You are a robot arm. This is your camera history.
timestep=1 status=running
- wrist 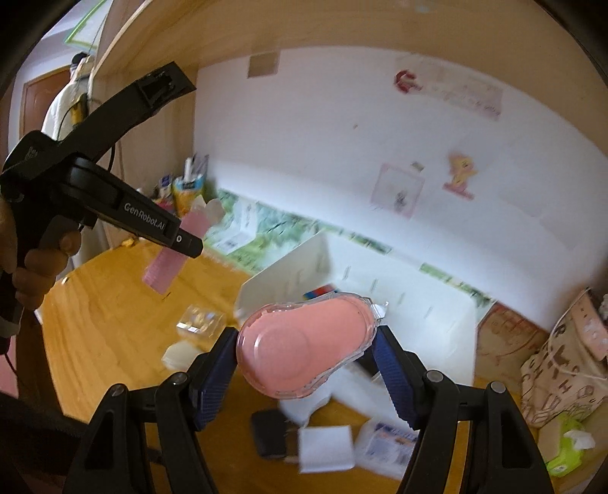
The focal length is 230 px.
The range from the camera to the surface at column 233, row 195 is 0.537 m.
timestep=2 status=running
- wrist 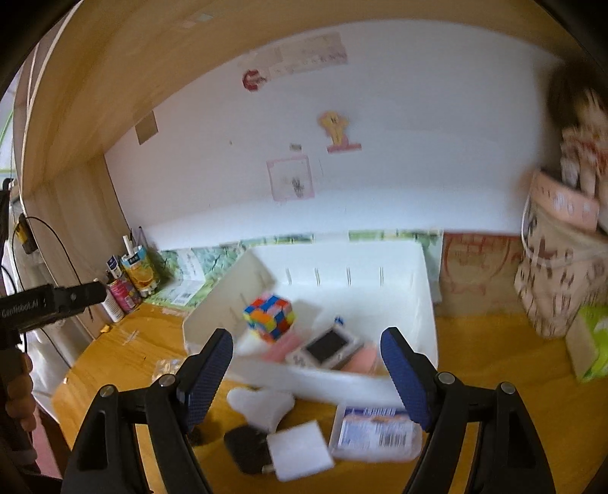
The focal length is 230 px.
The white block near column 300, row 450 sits 0.175 m from the camera.
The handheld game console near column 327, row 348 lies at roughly 0.285 m from the camera.
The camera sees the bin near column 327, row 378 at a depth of 0.194 m.
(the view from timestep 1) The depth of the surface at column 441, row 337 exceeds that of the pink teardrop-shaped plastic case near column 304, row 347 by 0.256 m.
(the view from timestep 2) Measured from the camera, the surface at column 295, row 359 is 0.279 m away.
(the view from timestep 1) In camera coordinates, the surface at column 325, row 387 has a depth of 0.256 m.
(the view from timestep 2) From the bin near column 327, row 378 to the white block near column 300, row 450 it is 0.082 m.
